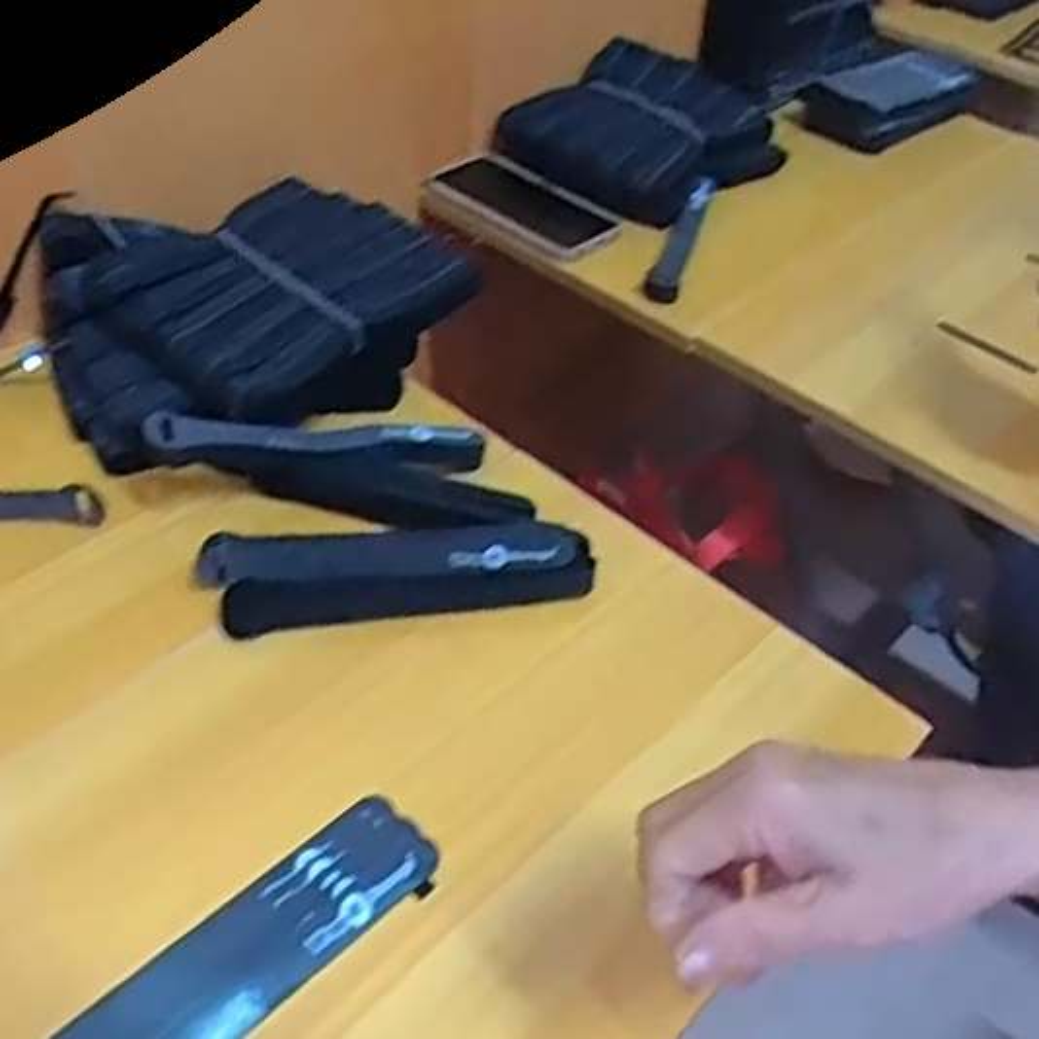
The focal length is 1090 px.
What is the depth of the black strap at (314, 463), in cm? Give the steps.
Opposite edges: (142, 429), (535, 512)
Real size ≈ 23.6 cm
Size in pixels = √((535 − 142)² + (512 − 429)²) = 402 px
Distance = focal length × real size ÷ size in pixels = 1090 × 23.6 ÷ 402 = 64.0 cm
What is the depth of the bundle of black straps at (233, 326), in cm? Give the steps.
Opposite edges: (44, 340), (478, 281)
Real size ≈ 28.6 cm
Size in pixels = √((478 − 44)² + (340 − 281)²) = 438 px
Distance = focal length × real size ÷ size in pixels = 1090 × 28.6 ÷ 438 = 71.2 cm
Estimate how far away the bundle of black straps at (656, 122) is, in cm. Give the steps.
Opposite edges: (492, 139), (784, 161)
Real size ≈ 26.9 cm
Size in pixels = √((784 − 492)² + (161 − 139)²) = 293 px
Distance = focal length × real size ÷ size in pixels = 1090 × 26.9 ÷ 293 = 100.1 cm
